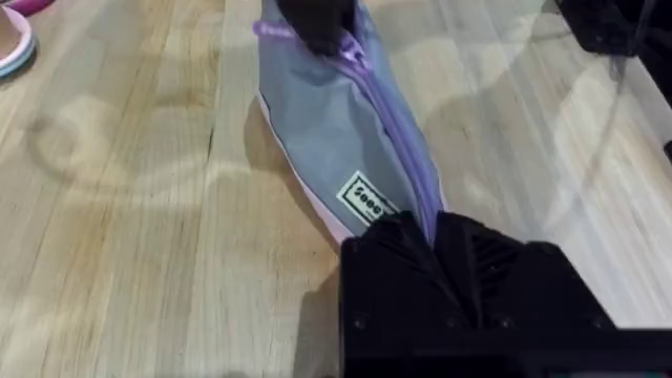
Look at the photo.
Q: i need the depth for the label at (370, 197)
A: 20.0 cm
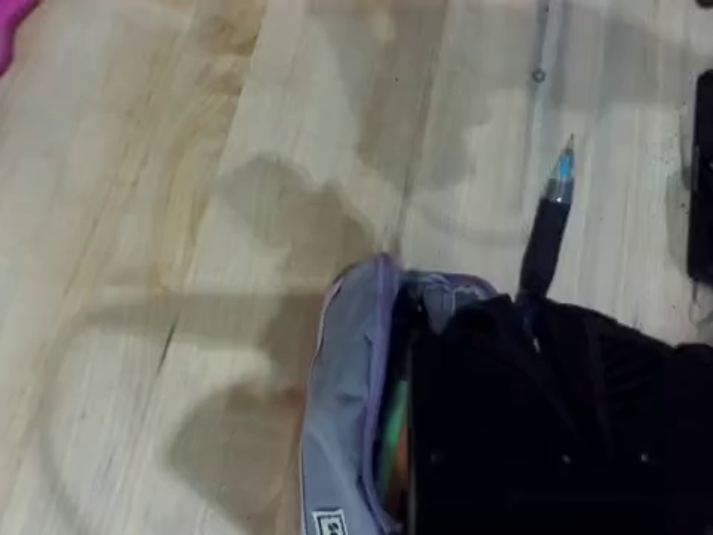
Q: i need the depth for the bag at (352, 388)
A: 27.4 cm
